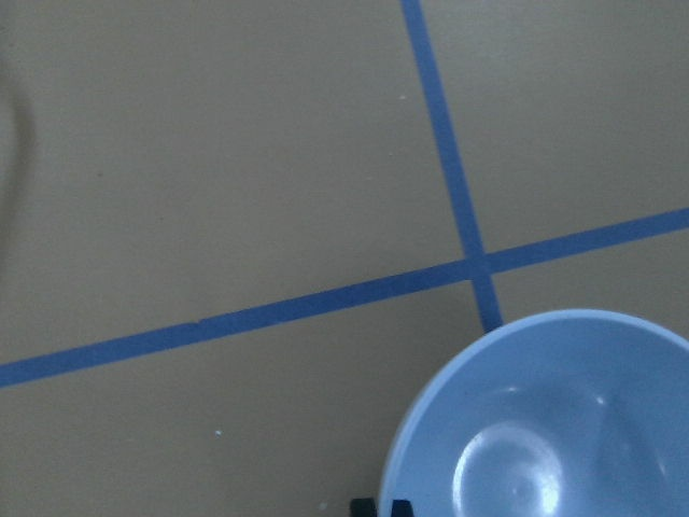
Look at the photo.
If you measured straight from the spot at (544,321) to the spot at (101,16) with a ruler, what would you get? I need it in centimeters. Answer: Around 25.1 cm, point to point.
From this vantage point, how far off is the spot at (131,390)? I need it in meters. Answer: Around 0.221 m.
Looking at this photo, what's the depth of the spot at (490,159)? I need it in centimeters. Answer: I'd estimate 25.0 cm.
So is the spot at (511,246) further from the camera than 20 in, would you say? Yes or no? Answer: no
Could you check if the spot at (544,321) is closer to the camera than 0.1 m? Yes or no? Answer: no
